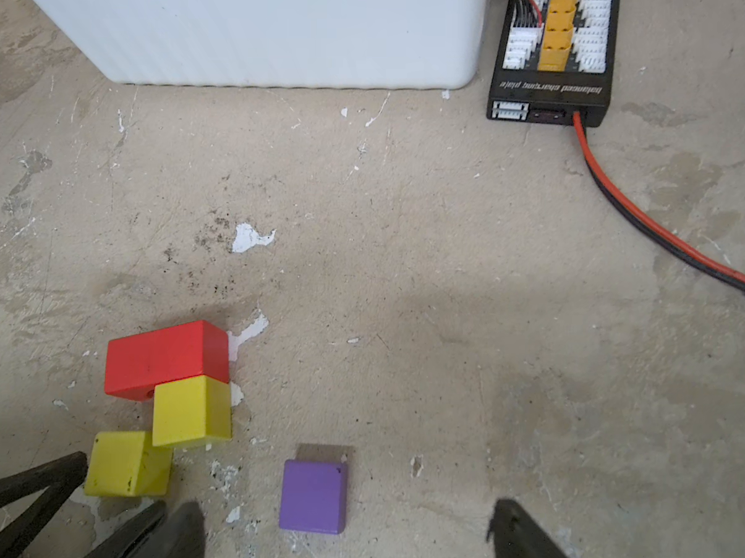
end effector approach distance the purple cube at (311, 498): 7.7 centimeters
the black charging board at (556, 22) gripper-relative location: 13.4 centimeters right / 10.9 centimeters up / 23.7 centimeters forward
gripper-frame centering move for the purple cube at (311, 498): 1.5 centimeters left / 8.9 centimeters down
